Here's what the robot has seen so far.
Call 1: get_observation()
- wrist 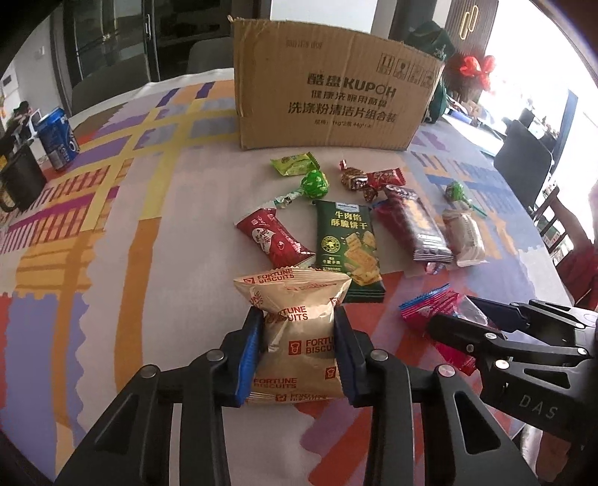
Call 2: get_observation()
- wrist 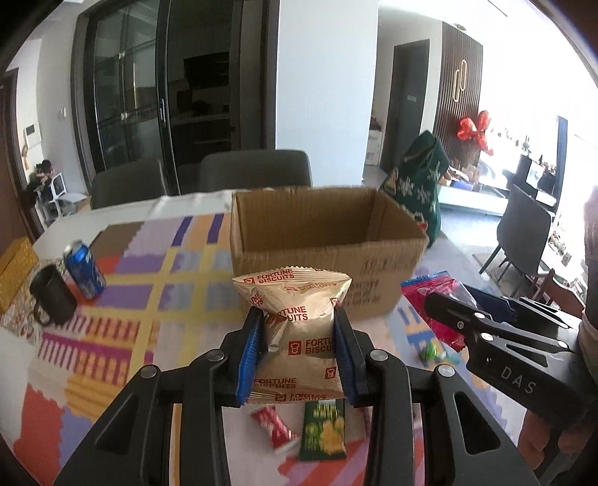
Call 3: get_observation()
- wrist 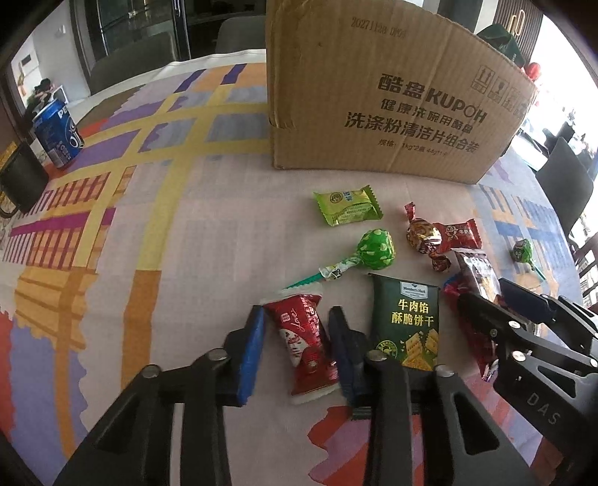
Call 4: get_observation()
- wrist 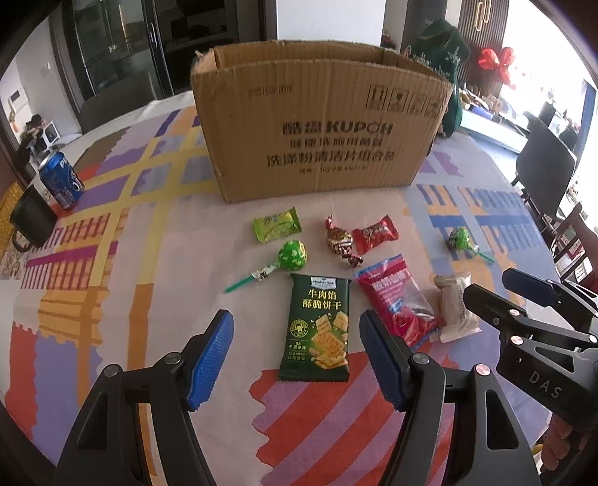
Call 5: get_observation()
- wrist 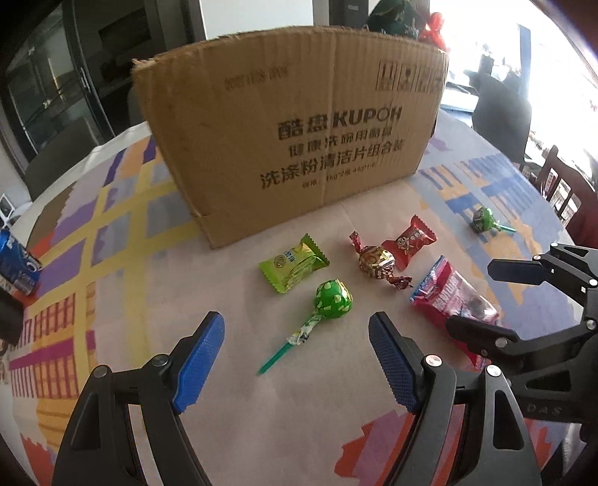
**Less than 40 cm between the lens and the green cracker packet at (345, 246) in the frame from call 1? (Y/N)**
Y

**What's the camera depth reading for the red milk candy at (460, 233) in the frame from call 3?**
14.6 cm

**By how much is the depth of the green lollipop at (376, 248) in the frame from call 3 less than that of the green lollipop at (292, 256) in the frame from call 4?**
5.8 cm

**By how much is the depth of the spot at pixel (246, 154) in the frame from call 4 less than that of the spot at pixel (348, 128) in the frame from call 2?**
107.5 cm

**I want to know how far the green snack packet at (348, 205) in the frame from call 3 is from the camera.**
15.1 cm

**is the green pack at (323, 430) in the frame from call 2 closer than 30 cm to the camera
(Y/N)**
Y

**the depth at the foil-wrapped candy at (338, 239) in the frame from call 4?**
20.0 cm

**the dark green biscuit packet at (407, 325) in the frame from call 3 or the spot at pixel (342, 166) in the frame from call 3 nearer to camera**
the dark green biscuit packet at (407, 325) in the frame from call 3

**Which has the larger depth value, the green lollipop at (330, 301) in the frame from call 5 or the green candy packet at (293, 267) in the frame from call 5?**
the green candy packet

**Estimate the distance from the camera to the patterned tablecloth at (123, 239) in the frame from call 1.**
16.1 cm

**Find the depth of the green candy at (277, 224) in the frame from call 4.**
21.2 cm

